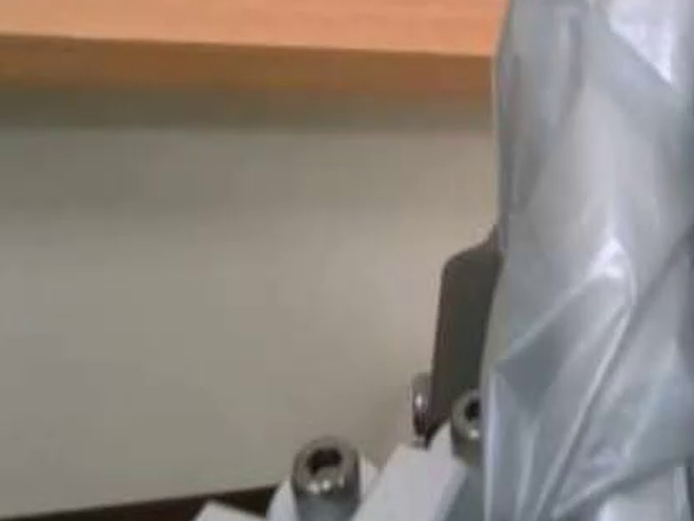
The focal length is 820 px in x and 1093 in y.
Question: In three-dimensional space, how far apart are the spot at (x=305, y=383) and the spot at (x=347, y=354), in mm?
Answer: 20mm

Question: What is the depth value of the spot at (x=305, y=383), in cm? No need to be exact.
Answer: 36cm

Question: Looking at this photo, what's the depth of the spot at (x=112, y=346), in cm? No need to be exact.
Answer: 34cm

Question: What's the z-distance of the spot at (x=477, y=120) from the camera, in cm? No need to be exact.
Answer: 31cm

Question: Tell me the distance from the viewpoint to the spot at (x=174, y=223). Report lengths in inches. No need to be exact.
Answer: 13in

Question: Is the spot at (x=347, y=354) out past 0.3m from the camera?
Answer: yes

